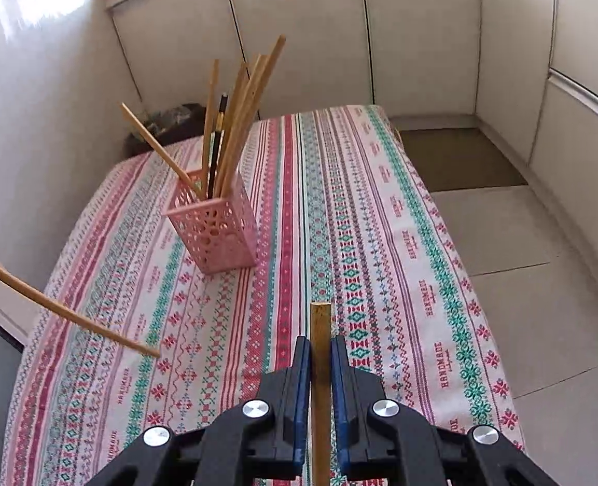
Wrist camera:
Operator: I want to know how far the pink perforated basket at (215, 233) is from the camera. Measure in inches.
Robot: Estimated at 13 inches.
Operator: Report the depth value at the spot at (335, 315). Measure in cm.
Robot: It's 30 centimeters away.
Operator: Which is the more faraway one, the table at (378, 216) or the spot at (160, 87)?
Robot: The spot at (160, 87), by depth.
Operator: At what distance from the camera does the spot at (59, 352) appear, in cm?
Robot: Around 33 centimeters.
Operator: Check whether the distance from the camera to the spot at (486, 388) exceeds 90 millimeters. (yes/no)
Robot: Yes.
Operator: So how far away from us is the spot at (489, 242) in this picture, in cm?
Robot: Estimated at 71 centimeters.
